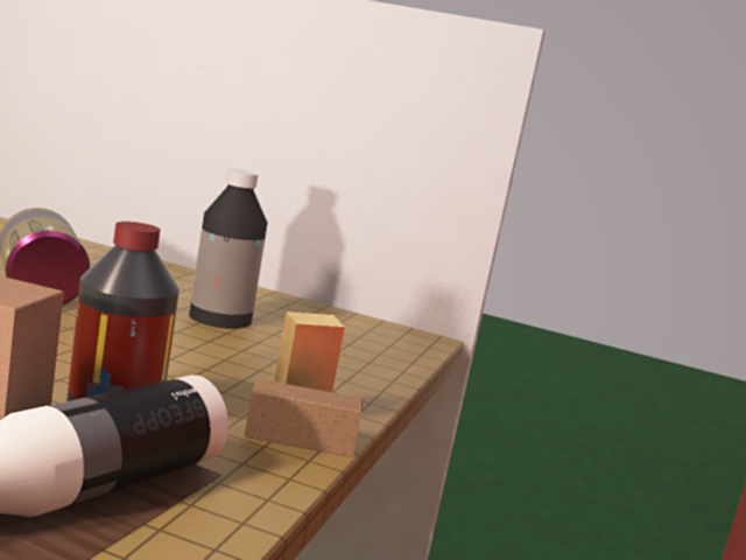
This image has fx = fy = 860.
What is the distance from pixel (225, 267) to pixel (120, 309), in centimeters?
26.9 cm
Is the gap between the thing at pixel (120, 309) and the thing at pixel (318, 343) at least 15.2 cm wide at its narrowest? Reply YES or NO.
NO
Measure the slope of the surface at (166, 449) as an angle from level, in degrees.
87 deg
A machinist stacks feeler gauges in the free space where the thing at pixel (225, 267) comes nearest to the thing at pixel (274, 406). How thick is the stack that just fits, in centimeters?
22.3 cm
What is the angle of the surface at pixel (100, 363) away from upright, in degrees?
0 deg
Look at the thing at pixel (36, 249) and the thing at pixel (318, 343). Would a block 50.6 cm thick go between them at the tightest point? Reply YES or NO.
NO
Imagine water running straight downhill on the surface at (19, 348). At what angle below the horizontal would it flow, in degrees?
90 deg
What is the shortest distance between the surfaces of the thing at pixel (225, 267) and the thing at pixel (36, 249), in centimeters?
9.9 cm
